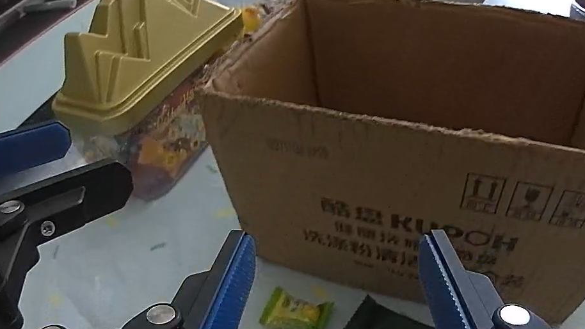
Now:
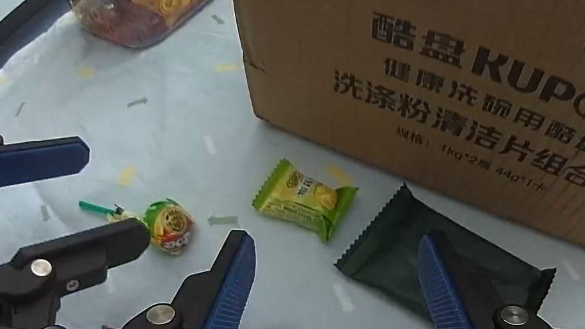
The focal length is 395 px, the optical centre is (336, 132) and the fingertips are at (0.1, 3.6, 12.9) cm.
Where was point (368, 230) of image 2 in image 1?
out of view
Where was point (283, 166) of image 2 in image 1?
[278, 292]
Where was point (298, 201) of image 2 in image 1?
[291, 316]
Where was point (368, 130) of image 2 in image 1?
[334, 262]
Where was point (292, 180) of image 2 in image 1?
[285, 301]
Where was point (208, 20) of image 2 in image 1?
[203, 169]
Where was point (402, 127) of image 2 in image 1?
[357, 259]
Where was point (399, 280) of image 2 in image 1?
out of view
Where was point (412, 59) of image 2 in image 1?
[351, 222]
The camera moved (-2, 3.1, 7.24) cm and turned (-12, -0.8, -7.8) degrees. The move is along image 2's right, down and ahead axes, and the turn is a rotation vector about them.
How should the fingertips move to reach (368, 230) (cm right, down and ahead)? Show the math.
Match in image 1: out of view, so can't triangulate
Depth ≈ 17.6 cm
Right of the camera ≈ 1.5 cm
Down from the camera ≈ 4.5 cm
From the fingertips = (right, down, depth) − fingertips = (1.5, 4.5, 17.6) − (0.1, 3.6, 12.9) = (1.4, 0.9, 4.7) cm
Would the fingertips close on that exact spot? no
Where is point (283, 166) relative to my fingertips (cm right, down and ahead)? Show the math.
Match in image 1: (278, 292)
Lens distortion: too large to triangulate
Depth ≈ 19.9 cm
Right of the camera = (x − centre x) × depth / focal length = (283 − 336) × 19.9 / 395 = -2.7 cm
Down from the camera = (y − centre y) × depth / focal length = (166 − 132) × 19.9 / 395 = 1.7 cm
From the fingertips = (right, down, depth) − fingertips = (-2.7, 1.7, 19.9) − (0.1, 3.6, 12.9) = (-2.8, -1.9, 7.0) cm
Would the fingertips close on that exact spot? no
